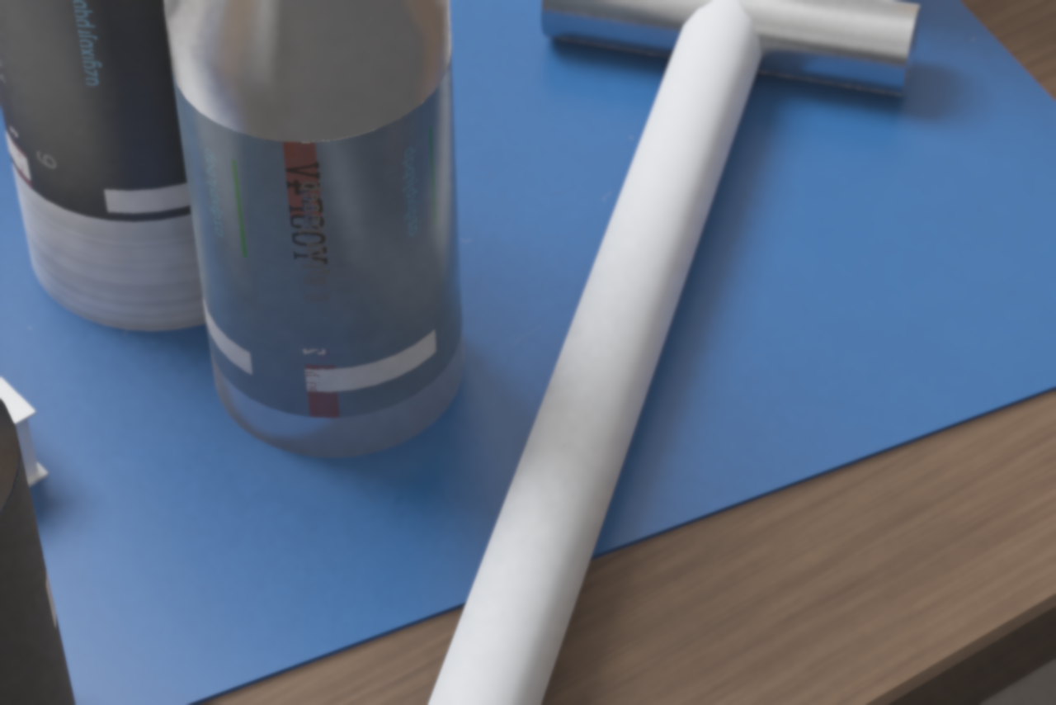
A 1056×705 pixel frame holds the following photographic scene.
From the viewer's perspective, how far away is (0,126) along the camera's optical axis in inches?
30.81

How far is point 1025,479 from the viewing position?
682 millimetres

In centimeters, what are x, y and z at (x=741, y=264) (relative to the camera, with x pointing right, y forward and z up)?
(5.9, 73.7, 2.4)

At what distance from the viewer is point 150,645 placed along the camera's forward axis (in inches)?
25.38

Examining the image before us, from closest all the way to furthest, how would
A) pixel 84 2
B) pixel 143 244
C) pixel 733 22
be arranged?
pixel 84 2 → pixel 143 244 → pixel 733 22

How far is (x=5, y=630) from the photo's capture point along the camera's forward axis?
1.808 feet

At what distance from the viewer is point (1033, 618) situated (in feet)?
2.140

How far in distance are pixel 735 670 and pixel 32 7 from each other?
0.236 m

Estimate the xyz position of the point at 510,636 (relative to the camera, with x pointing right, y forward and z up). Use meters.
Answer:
(-0.004, 0.613, -0.066)

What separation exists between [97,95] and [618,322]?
14.5 cm

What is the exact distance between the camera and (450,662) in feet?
2.012

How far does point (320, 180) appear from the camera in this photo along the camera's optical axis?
2.034 feet

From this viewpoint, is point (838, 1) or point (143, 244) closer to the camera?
point (143, 244)

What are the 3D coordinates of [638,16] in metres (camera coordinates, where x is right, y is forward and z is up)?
(0.033, 0.785, 0.100)

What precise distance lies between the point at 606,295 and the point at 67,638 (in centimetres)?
16.5

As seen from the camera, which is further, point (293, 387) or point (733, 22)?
point (733, 22)

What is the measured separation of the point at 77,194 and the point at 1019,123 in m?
0.278

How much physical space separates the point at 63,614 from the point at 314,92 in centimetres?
14.9

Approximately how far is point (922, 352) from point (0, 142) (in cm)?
27.6

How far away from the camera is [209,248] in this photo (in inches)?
25.77

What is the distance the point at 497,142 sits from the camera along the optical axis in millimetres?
775

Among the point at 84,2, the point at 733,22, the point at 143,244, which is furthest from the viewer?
the point at 733,22
